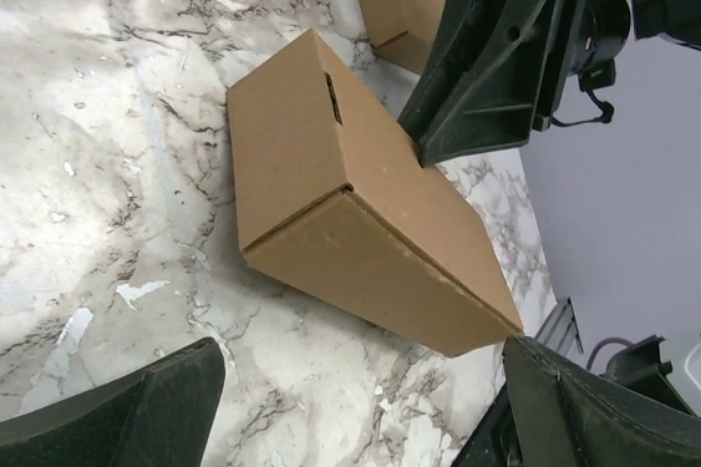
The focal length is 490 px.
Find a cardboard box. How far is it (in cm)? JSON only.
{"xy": [364, 229], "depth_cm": 17.7}
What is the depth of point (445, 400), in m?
0.354
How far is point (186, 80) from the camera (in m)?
0.203
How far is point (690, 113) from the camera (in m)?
0.623
